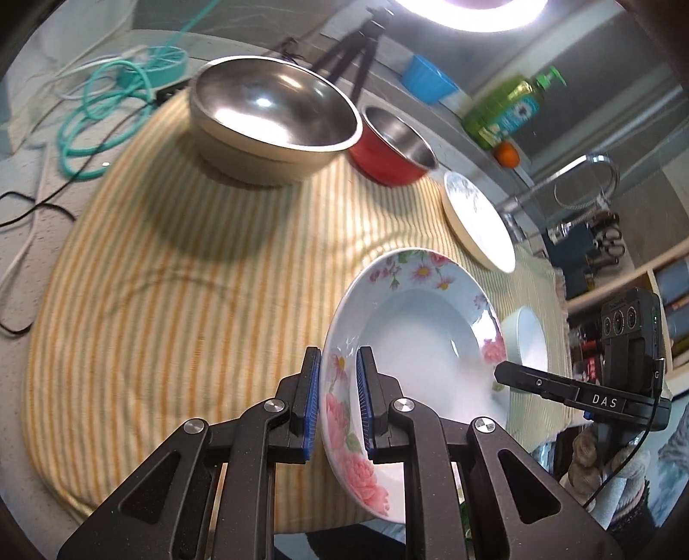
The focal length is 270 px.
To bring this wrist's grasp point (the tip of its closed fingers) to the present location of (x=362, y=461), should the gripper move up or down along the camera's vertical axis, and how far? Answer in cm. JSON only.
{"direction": "down", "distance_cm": 5.2}

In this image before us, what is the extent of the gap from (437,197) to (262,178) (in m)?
0.277

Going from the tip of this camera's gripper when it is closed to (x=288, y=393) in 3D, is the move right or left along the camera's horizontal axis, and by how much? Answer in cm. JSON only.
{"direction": "left", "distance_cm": 1.8}

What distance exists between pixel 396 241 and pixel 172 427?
0.253 meters

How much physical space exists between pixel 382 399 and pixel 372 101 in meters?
0.478

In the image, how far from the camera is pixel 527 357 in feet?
0.932

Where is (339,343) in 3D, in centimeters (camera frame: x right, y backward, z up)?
(0.0, -12.4, -2.7)

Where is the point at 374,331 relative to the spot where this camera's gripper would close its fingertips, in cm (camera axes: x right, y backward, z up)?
(2.0, -2.3, 0.8)

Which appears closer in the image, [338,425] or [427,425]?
[427,425]

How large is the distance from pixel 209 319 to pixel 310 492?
0.138 m

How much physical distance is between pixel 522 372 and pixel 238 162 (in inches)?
10.04

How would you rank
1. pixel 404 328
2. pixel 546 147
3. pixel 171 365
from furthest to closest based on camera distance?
pixel 546 147 → pixel 404 328 → pixel 171 365

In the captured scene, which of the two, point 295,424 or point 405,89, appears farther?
point 405,89

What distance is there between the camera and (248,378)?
15.5cm

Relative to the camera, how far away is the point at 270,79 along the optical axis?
0.188 m

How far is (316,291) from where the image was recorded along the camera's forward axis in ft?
0.659

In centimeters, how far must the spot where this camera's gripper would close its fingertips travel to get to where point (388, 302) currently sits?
4.8

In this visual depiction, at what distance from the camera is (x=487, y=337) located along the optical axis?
7.55 inches

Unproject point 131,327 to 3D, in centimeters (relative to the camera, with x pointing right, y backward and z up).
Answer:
(-13.0, -12.6, -2.5)

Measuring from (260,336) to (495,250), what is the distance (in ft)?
1.289

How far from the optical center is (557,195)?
589 mm

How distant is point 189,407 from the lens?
129 millimetres

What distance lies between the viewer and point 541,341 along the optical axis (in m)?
0.281

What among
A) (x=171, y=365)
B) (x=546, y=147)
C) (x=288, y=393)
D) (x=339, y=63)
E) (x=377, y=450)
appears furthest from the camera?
(x=546, y=147)

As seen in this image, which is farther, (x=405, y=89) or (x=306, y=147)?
(x=405, y=89)

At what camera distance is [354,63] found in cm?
33.2

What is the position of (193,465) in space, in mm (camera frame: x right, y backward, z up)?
(-38, -49, -46)
